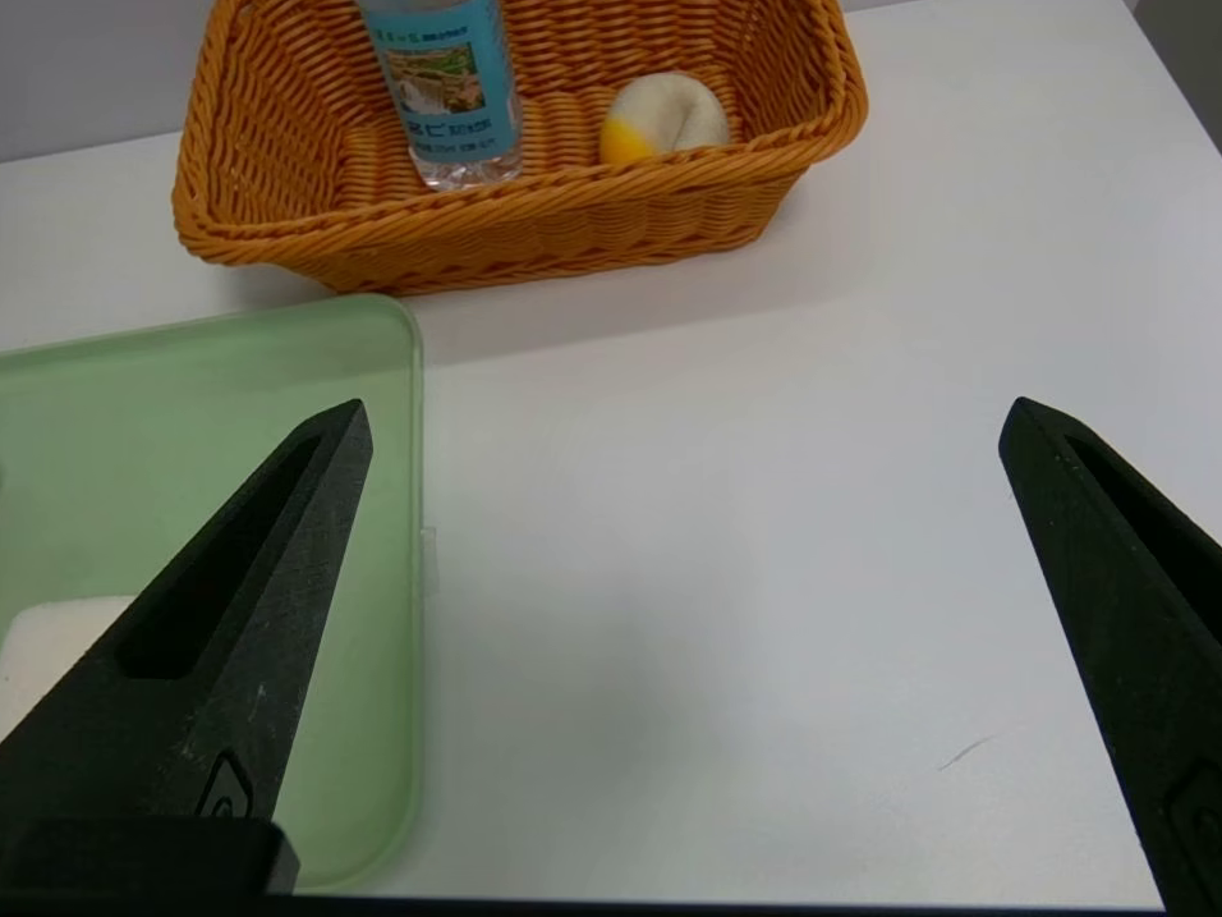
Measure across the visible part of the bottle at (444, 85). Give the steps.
Actual size ≈ 5.8 cm
Edge pixels: (392, 96), (512, 72)
Size in the image = √((512 - 392)² + (96 - 72)²) = 122 px
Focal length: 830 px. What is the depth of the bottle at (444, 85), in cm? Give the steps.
Distance = focal length · actual size / size in the image = 830 · 5.8 / 122 = 39.5 cm
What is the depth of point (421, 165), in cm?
43.2
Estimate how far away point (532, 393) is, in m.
0.392
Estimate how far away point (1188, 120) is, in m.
0.426
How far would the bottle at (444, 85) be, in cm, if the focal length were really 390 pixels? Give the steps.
Distance = focal length · actual size / size in the image = 390 · 5.8 / 122 = 18.5 cm
